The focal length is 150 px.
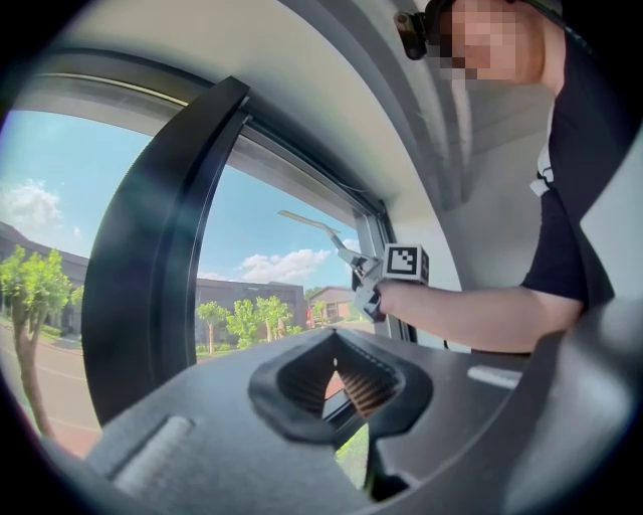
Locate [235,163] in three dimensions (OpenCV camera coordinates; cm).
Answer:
(-26.4, -27.2, 36.5)

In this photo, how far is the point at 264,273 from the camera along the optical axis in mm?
414

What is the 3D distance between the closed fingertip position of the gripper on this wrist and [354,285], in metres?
0.253

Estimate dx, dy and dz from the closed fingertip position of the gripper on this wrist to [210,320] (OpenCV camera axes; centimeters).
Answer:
(-27.4, 9.4, 17.6)

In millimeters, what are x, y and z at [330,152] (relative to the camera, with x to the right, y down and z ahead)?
(16, -417, 540)

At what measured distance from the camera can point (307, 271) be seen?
1.741 ft

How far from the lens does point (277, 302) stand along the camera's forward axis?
42.5cm

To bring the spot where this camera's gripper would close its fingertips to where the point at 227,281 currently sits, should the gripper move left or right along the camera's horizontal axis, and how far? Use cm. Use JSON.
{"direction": "left", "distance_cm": 25.0}

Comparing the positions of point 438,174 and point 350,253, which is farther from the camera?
point 438,174

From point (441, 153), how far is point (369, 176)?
565 mm

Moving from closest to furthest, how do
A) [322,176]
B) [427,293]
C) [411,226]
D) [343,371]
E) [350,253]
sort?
[343,371], [427,293], [350,253], [322,176], [411,226]

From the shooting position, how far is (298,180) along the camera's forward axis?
53.7 centimetres

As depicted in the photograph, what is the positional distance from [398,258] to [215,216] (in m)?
0.424

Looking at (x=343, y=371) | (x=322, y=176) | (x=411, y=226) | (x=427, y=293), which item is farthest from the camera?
(x=411, y=226)

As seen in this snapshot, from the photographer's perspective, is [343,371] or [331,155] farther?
[331,155]

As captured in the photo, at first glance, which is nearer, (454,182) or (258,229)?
(258,229)

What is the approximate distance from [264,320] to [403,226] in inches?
29.91

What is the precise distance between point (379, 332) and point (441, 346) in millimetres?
309

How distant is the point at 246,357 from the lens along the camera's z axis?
0.212ft

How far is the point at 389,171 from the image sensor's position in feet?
2.124

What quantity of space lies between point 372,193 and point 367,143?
1.072ft

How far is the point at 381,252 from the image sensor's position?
2.489 ft

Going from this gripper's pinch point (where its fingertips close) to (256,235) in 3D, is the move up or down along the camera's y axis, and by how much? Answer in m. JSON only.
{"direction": "up", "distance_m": 0.112}

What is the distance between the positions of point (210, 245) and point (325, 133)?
1.705ft

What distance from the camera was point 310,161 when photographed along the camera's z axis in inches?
17.66

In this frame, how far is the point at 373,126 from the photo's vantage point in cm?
43.5

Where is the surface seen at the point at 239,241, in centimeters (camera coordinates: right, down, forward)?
(-22.9, -3.8, 37.1)
